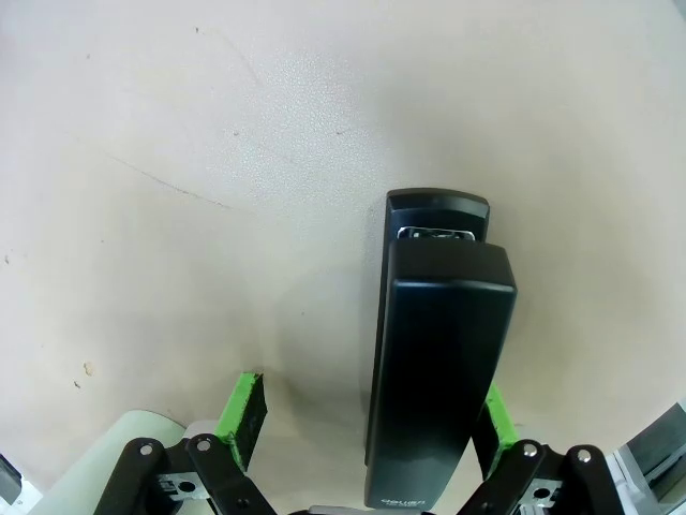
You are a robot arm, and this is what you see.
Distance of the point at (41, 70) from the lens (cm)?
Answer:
Around 11.9 centimeters.
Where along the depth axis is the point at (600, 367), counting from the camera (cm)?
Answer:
Around 11.8 centimeters.
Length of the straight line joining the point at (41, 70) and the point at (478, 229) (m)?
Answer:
Around 0.187 meters.
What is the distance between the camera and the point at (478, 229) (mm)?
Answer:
Around 105 millimeters.
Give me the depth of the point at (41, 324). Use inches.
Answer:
Around 6.9 inches.
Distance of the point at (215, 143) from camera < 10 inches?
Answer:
Yes.
